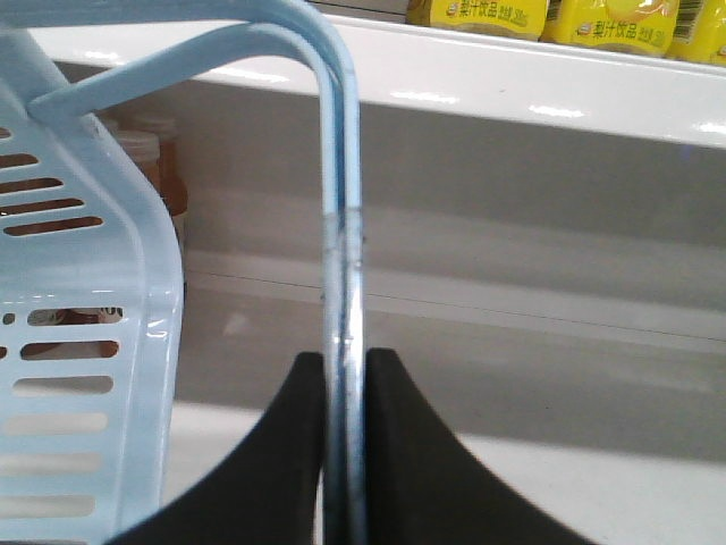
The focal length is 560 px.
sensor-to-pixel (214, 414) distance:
0.42m
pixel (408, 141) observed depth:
0.50m
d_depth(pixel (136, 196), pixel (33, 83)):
0.05m
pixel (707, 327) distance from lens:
0.61m
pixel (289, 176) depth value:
0.53m
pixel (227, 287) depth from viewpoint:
0.59m
